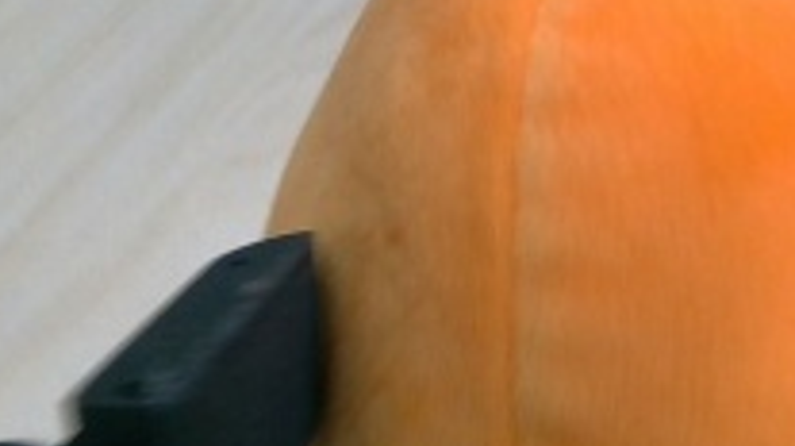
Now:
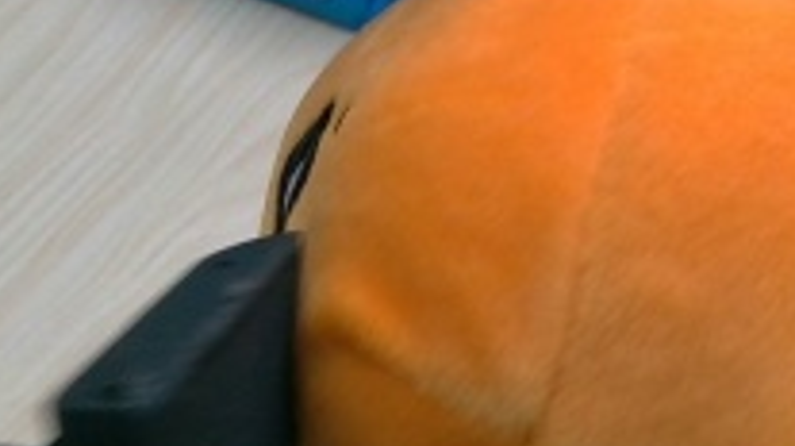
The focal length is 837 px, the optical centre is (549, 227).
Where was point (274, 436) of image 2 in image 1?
on the gripper
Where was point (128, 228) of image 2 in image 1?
[211, 87]
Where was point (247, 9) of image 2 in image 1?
out of view
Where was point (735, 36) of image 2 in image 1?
moved
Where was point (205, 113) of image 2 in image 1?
out of view
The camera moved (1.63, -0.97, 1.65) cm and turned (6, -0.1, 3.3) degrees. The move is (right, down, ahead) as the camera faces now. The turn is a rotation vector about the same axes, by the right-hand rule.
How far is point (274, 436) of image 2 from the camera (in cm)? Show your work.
Same point in image 1: it moves with the camera, so can't triangulate
Depth ≈ 7.9 cm
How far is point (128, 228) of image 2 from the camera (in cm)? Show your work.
Same point in image 1: (211, 87)
Lens distortion: small
Without the rotation = (211, 87) rotated by (-6, 0.1, -3.3) degrees = (211, 195)
Parallax in x = 211 - 128 = 83 px
Pixels from centre = 211 - 549 = -338 px
Depth = (focal length * move right - pixels from centre * move ahead) / parallax = (837 * 1.63 - (-338) * 1.65) / 83 = (1364.31 - (-557.7)) / 83 = 1922.01 / 83 = 23.2 cm
